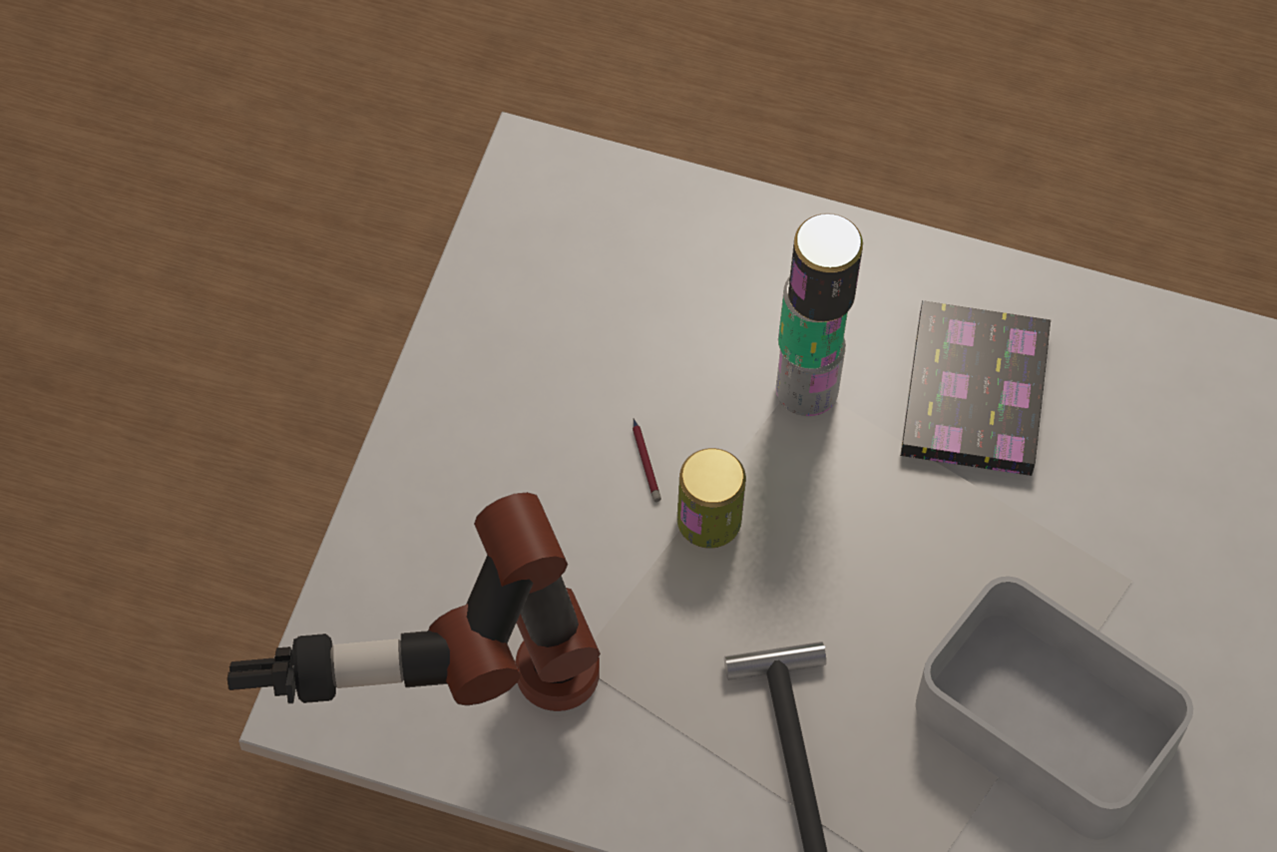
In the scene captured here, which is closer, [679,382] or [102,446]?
[679,382]

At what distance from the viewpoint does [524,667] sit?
2974mm

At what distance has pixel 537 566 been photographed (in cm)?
266.6

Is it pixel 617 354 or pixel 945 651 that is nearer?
pixel 945 651

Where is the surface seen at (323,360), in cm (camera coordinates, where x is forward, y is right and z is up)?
(429.1, -49.6, 10.3)

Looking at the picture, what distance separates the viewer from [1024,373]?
317.2 cm

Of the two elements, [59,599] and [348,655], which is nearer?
[348,655]

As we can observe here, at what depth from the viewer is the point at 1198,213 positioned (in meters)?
4.449

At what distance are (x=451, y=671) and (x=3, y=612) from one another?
5.240ft

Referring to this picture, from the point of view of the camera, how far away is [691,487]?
3000mm

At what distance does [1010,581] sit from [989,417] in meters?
0.247

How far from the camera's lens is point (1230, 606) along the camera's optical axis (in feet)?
10.049

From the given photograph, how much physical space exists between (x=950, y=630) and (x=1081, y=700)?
181mm

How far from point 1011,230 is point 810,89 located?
1.390 ft

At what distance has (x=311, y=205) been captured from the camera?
4.434 m

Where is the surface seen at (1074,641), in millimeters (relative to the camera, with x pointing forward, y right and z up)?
(2985, 479, -237)

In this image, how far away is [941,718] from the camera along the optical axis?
9.656 ft
